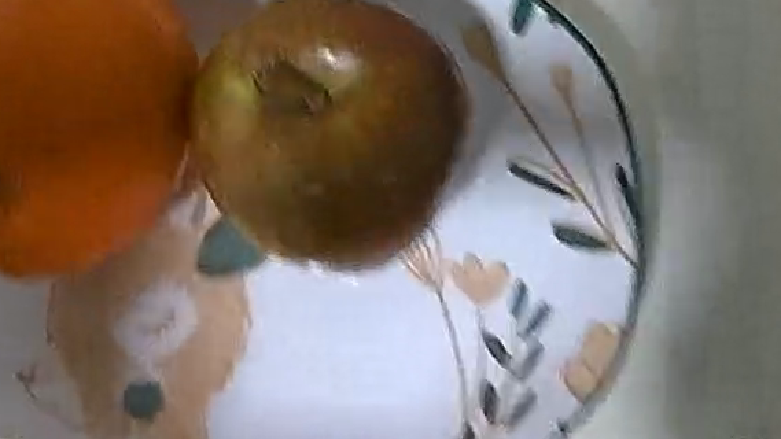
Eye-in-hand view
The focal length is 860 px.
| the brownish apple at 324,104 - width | 5.9 centimetres |
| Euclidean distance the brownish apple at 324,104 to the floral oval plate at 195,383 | 9.5 centimetres |
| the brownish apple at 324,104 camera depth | 17.7 centimetres |
